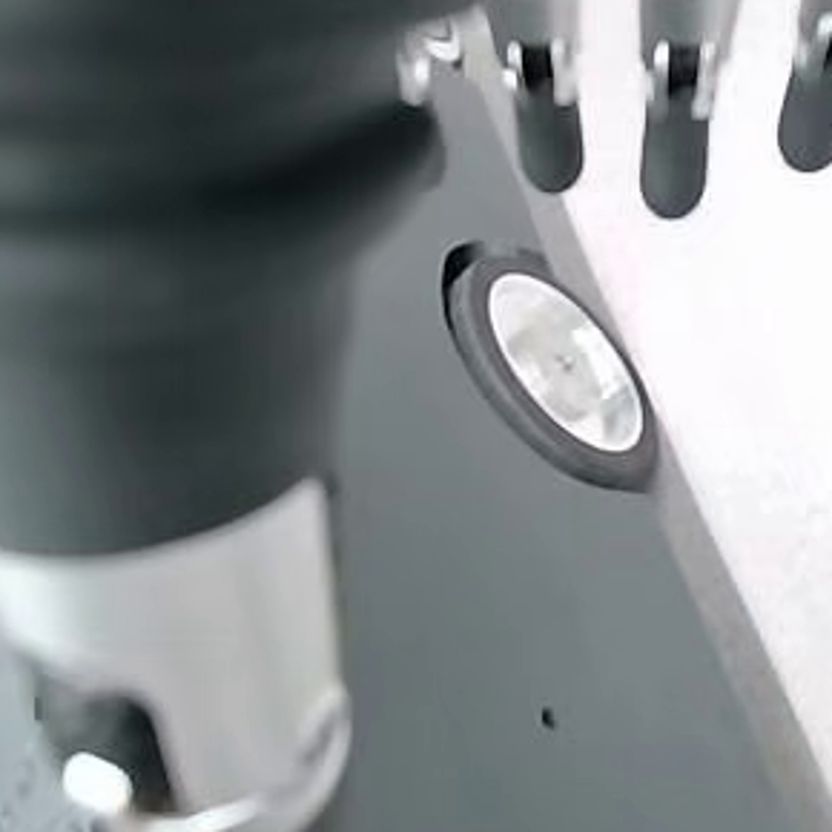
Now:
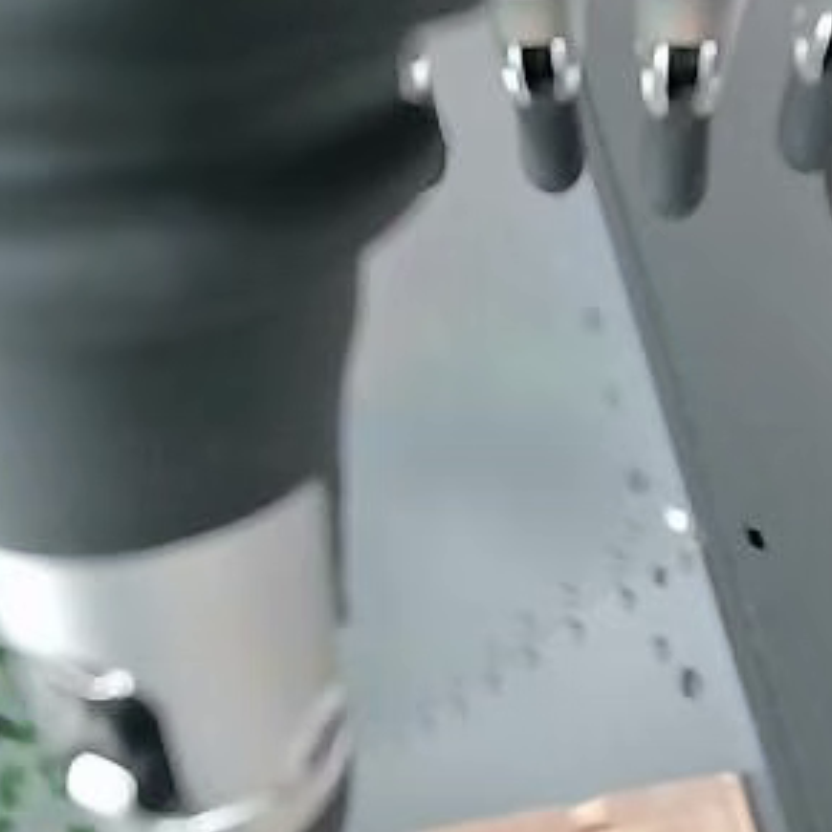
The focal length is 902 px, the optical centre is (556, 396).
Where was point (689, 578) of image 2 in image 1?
out of view
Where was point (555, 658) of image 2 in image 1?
out of view
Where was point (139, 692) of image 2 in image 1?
on the gripper
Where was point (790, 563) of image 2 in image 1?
hidden
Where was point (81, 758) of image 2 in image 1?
on the gripper
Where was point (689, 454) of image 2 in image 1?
hidden
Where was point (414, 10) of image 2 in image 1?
on the gripper
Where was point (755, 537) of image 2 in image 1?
hidden
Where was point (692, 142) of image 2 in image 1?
on the gripper
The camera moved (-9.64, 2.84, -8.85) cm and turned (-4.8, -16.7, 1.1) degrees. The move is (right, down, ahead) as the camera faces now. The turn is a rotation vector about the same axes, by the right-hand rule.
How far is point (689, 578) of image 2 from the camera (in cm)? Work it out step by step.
Match in image 1: out of view, so can't triangulate
Estimated depth ≈ 34.7 cm
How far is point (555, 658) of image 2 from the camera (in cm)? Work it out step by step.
Match in image 1: out of view, so can't triangulate
Estimated depth ≈ 40.7 cm
